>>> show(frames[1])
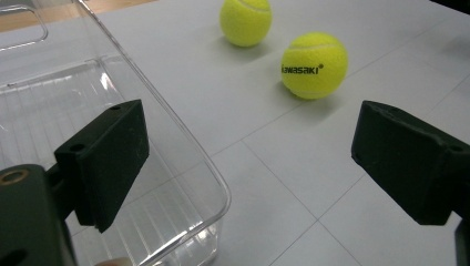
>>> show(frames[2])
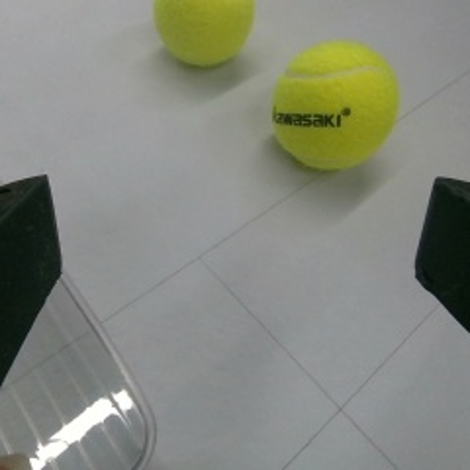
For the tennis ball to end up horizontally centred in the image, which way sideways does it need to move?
left
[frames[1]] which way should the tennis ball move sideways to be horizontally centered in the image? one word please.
left
